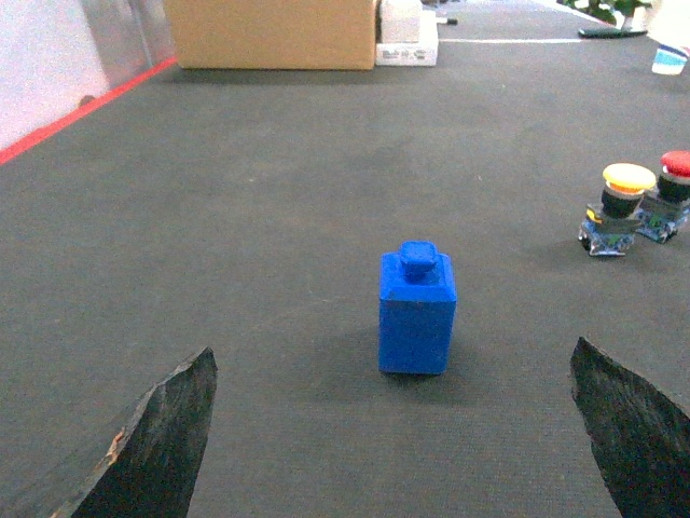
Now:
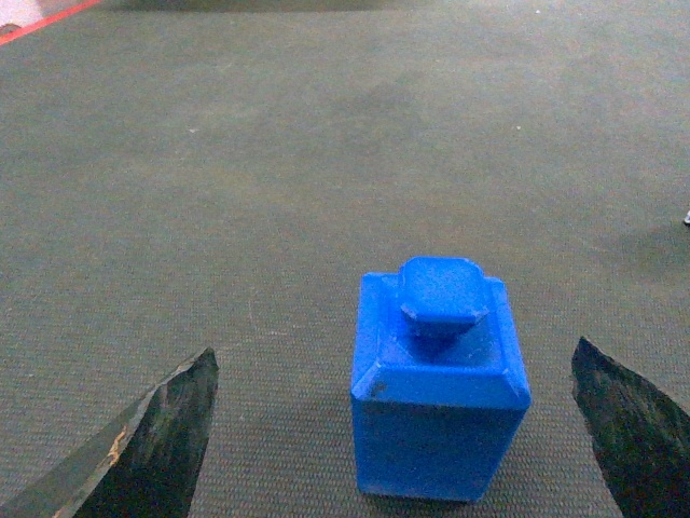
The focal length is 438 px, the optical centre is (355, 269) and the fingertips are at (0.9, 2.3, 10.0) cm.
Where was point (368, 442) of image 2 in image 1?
[387, 328]
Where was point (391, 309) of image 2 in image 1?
[396, 265]
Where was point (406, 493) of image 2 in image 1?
[406, 369]
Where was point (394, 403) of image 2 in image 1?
[398, 301]
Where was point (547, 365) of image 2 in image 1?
[484, 314]
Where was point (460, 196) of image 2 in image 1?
[438, 223]
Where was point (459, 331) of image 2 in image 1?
[425, 270]
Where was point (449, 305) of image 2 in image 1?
[420, 257]
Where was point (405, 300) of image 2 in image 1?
[402, 256]
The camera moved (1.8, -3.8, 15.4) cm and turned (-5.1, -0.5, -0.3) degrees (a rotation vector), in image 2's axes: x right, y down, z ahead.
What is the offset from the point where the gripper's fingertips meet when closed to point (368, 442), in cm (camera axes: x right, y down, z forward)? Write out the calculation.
Match in image 1: (387, 328)
Lens distortion: small
Without the rotation = (387, 328) rotated by (5.1, 0.5, 0.3) degrees = (390, 289)
Parallax in y = 289 − 442 = -153 px
Pixels from centre = 289 − 269 = 20 px
Depth = (focal length × move down − pixels from centre × move ahead) ÷ parallax = (438 × (-3.8) − 20 × 15.4) ÷ (-153) = (-1664.4 − 308) ÷ (-153) = -1972.4 ÷ (-153) = 12.9 cm
Right of the camera = (x − centre x) × depth ÷ focal length = (368 − 355) × 12.9 ÷ 438 = 0.4 cm
Down from the camera = (y − centre y) × depth ÷ focal length = (442 − 269) × 12.9 ÷ 438 = 5.1 cm
Offset = (right, down, depth) − fingertips = (0.4, 5.1, 12.9) − (0.9, 2.3, 10.0) = (-0.5, 2.8, 2.9) cm
Between the fingers? no
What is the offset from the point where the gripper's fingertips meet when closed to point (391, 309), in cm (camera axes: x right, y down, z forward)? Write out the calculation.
Match in image 1: (396, 265)
Lens distortion: small
Without the rotation = (396, 265) rotated by (5.1, 0.5, 0.3) degrees = (400, 226)
Parallax in y = 226 − 309 = -83 px
Pixels from centre = 226 − 269 = -43 px
Depth = (focal length × move down − pixels from centre × move ahead) ÷ parallax = (438 × (-3.8) − (-43) × 15.4) ÷ (-83) = (-1664.4 − (-662.2)) ÷ (-83) = -1002.2 ÷ (-83) = 12.1 cm
Right of the camera = (x − centre x) × depth ÷ focal length = (391 − 355) × 12.1 ÷ 438 = 1.0 cm
Down from the camera = (y − centre y) × depth ÷ focal length = (309 − 269) × 12.1 ÷ 438 = 1.1 cm
Offset = (right, down, depth) − fingertips = (1.0, 1.1, 12.1) − (0.9, 2.3, 10.0) = (0.1, -1.2, 2.1) cm
Between the fingers? no
